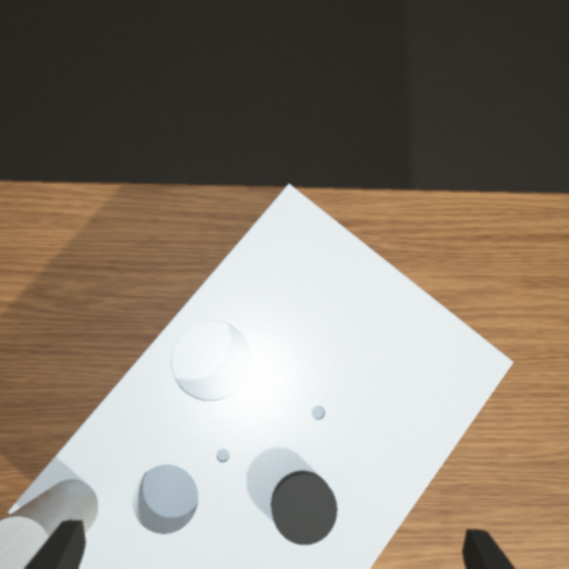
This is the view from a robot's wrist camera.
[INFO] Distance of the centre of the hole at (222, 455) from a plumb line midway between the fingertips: 1.9 cm
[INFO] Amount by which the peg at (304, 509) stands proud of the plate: 1.0 cm
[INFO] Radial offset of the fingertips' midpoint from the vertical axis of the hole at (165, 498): 5.3 cm
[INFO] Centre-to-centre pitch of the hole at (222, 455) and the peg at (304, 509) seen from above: 4.7 cm
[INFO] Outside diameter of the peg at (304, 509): 3.2 cm
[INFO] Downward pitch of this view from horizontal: 81°
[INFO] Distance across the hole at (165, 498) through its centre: 3.3 cm
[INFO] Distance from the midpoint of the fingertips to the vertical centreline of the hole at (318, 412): 3.4 cm
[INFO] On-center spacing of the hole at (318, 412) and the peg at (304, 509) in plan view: 4.5 cm
